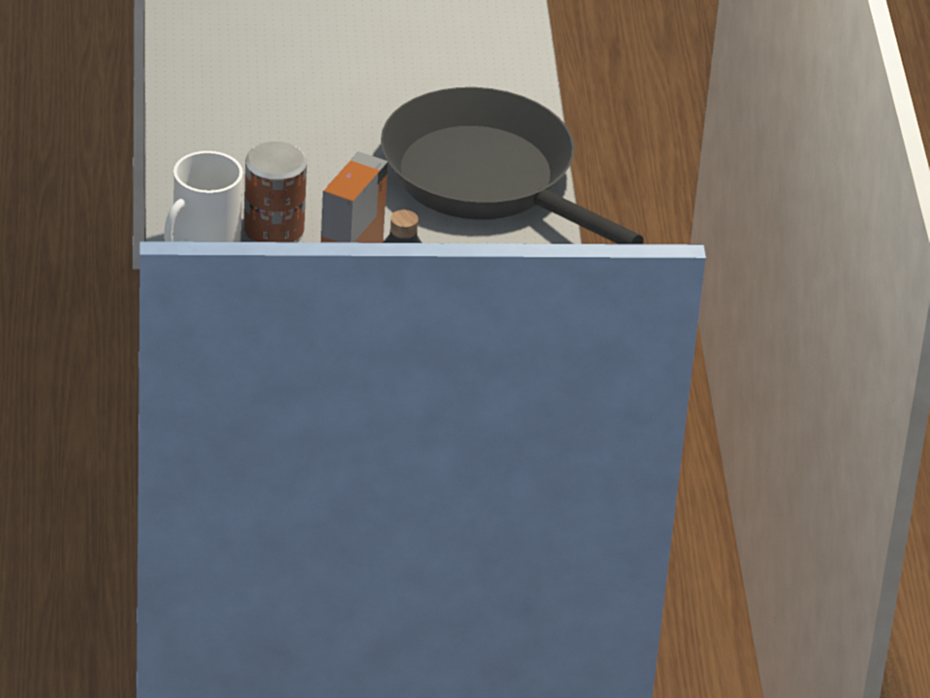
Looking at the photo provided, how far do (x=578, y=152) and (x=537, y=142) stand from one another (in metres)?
1.365

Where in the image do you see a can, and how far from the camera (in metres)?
(275, 193), 4.738 metres

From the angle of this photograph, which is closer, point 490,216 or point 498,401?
point 498,401

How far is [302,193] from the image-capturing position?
187.56 inches

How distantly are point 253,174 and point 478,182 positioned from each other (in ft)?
1.058

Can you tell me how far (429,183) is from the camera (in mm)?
4905

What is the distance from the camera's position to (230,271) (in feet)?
12.642

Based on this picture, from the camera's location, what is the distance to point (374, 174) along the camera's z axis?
182.42 inches

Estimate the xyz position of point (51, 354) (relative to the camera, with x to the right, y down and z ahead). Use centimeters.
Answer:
(-61.1, 0.8, 587.2)

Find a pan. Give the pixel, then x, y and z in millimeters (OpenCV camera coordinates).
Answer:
[486, 157], at (27, -239, 4954)

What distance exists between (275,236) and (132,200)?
1.427 meters

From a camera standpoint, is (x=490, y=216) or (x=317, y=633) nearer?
(x=317, y=633)

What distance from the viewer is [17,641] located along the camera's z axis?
5.396 m

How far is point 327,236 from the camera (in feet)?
15.228

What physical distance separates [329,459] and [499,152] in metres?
1.030

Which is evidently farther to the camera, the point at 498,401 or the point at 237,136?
the point at 237,136

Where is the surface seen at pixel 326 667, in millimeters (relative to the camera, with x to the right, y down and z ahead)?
(-146, 336, 4198)

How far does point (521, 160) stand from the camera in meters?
4.953

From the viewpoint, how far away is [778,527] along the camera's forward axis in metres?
5.279
